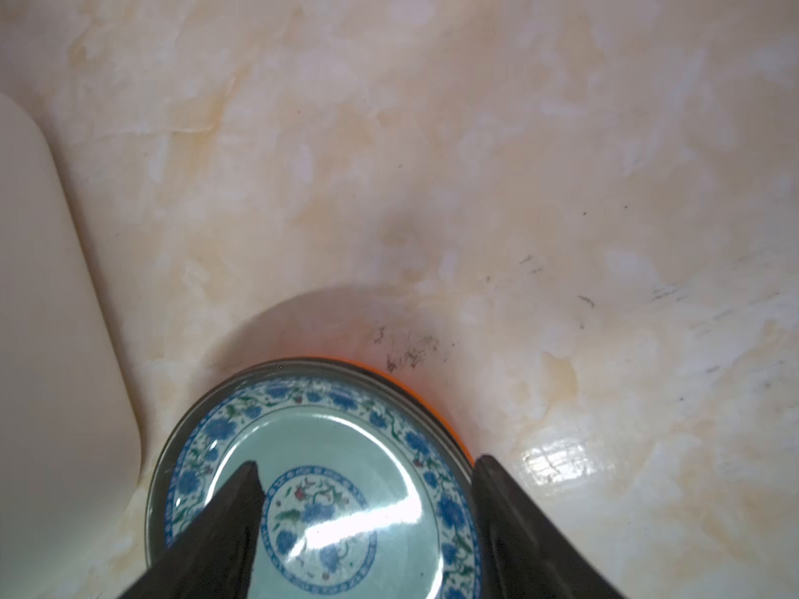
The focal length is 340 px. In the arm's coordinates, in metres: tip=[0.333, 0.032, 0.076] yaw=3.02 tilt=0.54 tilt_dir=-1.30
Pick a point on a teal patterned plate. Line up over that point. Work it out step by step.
Teal patterned plate: pixel (368, 529)
Where the gripper would land: (387, 421)
Error right in the picture ~ -0.010 m
Error up in the picture ~ -0.049 m
Picture right, in the arm's axes = (cos(yaw), sin(yaw)) = (cos(3.02), sin(3.02)) = (-0.993, 0.121)
Picture up, in the arm's axes = (-sin(yaw), cos(yaw)) = (-0.121, -0.993)
Move = error right * picture right + error up * picture up = -0.010 * (-0.993, 0.121) + (-0.049) * (-0.121, -0.993) = (0.016, 0.047) m
New position = tip + move = (0.333, 0.032) + (0.016, 0.047) = (0.349, 0.079) m
Length of the move = sqrt(0.016**2 + 0.047**2) = 0.050 m
Already lined up (within 0.02 m)? 0.050 >= 0.02, so no
